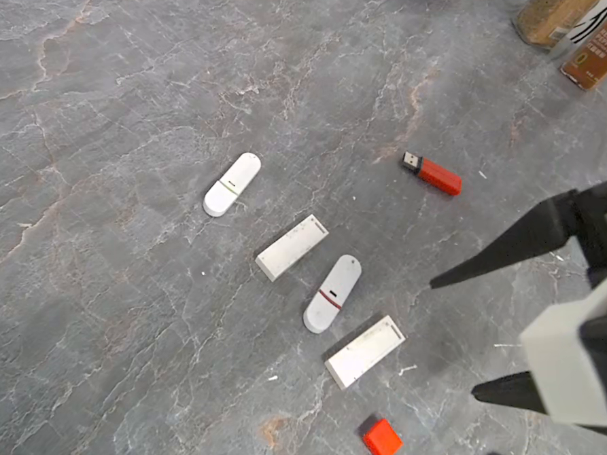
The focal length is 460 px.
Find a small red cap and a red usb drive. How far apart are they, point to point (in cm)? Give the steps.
Small red cap: pixel (380, 440), depth: about 25.8 cm
Red usb drive: pixel (434, 174), depth: about 38.0 cm
Offset in the image plane: about 17.1 cm
Depth offset = 38.0 - 25.8 = 12.2 cm
Straight-line distance = sqrt(offset in the image plane^2 + depth offset^2) = sqrt(17.1^2 + 12.2^2) = 21.0 cm
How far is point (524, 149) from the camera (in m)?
0.45
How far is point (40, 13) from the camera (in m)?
0.35
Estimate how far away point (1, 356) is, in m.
0.23
